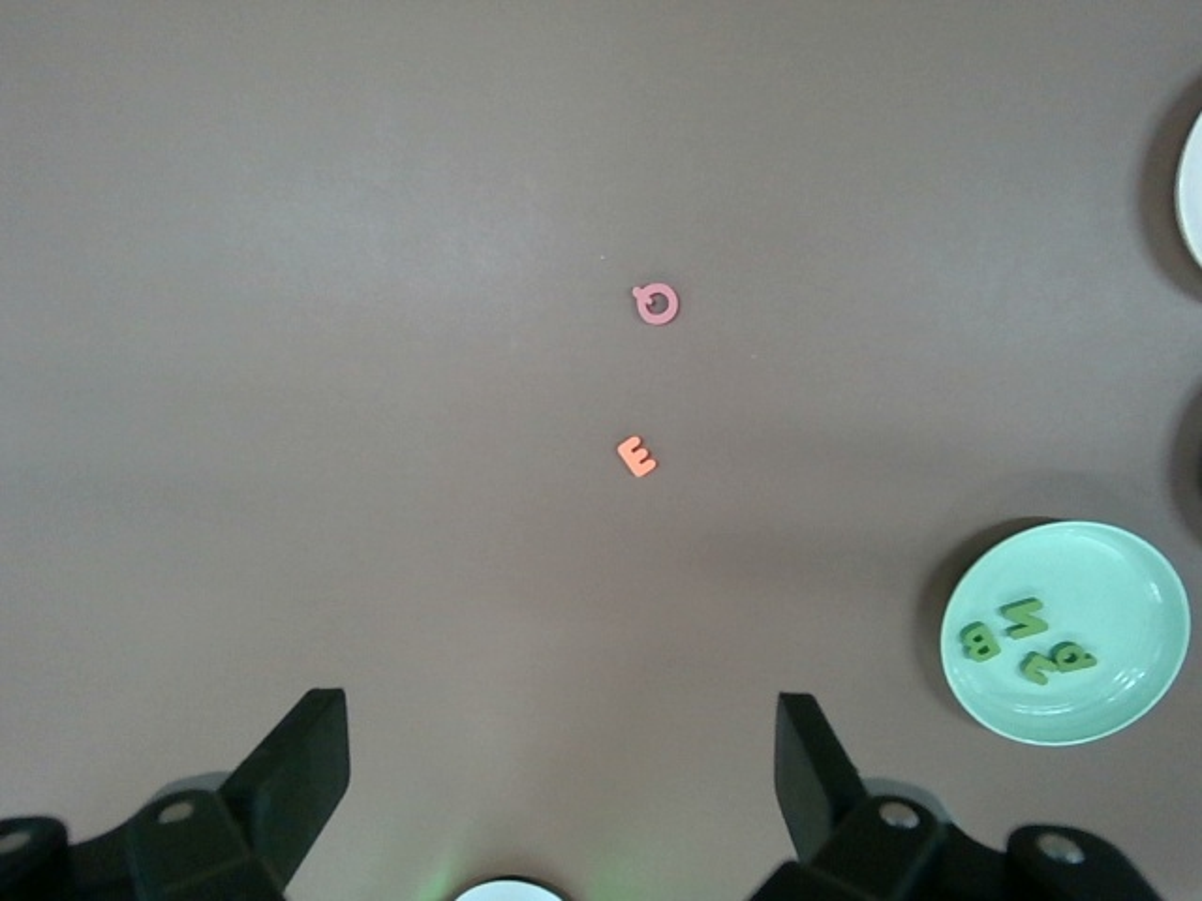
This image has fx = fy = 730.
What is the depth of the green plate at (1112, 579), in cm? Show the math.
Real size: about 19.9 cm
Edges: (1065, 520), (1065, 746)
Size in pixels = 746 - 520 = 226 px
Depth = focal length * real size / size in pixels = 730 * 19.9 / 226 = 64.3 cm
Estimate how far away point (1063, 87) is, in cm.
54.9
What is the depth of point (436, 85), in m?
0.575
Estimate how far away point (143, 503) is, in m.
0.652
